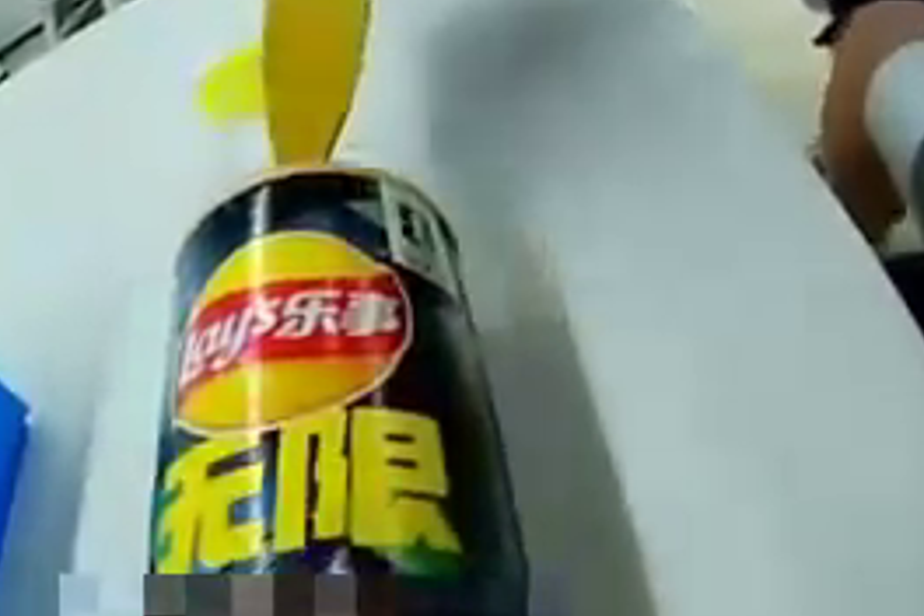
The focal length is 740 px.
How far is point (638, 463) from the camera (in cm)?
15.4
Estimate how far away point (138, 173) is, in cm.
34.2
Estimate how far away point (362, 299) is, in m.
0.123
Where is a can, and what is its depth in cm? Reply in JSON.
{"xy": [327, 425], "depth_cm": 10.8}
